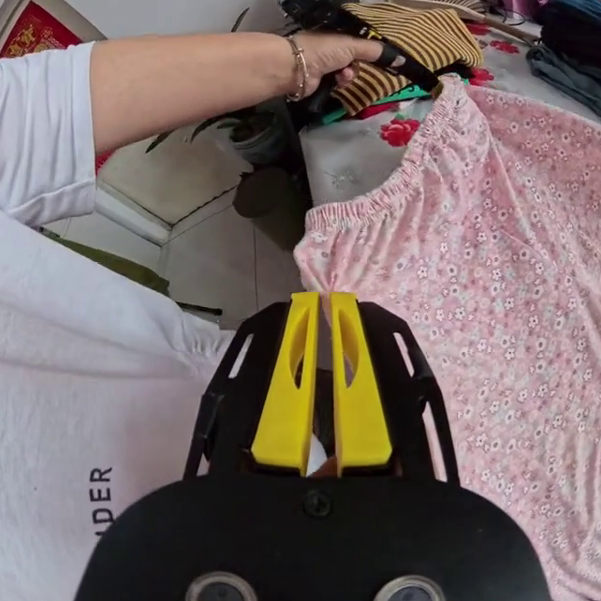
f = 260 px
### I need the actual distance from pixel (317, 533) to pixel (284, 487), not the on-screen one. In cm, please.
About 1.2 cm.

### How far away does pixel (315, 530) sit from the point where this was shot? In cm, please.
Somewhere near 4.0 cm.

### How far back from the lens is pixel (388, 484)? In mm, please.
Roughly 47 mm from the viewpoint.

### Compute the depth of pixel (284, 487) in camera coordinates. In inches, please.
1.9 in, roughly.

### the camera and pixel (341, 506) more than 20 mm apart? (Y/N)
Y

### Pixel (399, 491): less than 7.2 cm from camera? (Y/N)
Y

